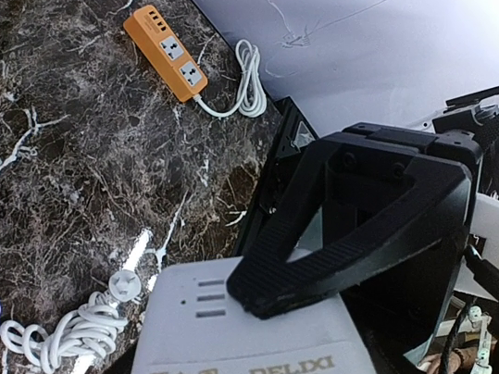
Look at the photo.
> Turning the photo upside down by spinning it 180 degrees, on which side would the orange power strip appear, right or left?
right
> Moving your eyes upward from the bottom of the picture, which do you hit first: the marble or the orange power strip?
the marble
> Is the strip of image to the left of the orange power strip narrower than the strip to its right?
yes
